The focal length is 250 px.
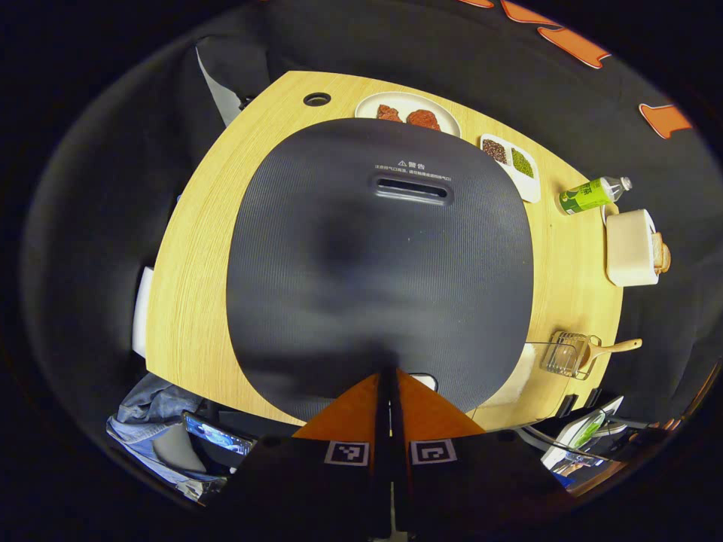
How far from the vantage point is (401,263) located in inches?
5.73

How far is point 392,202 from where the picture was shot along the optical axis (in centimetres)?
14.7

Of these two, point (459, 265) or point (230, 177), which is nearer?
point (459, 265)

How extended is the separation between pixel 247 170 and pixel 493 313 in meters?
0.430

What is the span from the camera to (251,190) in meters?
0.139

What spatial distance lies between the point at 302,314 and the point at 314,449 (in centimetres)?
8.9

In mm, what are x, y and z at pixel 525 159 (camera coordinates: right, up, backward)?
(349, 280, -380)

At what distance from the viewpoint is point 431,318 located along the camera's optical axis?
14.7 cm

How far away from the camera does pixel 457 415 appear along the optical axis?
0.277 feet

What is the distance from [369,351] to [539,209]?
477 millimetres

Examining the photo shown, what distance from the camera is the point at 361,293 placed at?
0.467ft

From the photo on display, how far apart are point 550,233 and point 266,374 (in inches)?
21.35

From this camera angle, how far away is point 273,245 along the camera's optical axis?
139mm

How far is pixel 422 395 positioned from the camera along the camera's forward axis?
0.108 m

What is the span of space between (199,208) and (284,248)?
1.089 ft

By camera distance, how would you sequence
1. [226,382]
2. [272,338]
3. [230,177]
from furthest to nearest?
[230,177], [226,382], [272,338]

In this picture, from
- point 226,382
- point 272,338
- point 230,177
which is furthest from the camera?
point 230,177

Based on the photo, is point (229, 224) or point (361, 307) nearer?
point (361, 307)

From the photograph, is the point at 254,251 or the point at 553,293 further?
the point at 553,293

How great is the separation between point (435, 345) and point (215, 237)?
1.211ft

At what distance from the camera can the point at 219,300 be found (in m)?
0.328

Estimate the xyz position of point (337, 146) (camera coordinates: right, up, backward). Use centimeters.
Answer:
(-1.8, 9.8, -14.7)

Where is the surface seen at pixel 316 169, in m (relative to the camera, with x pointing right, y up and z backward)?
(-0.030, 0.076, -0.144)
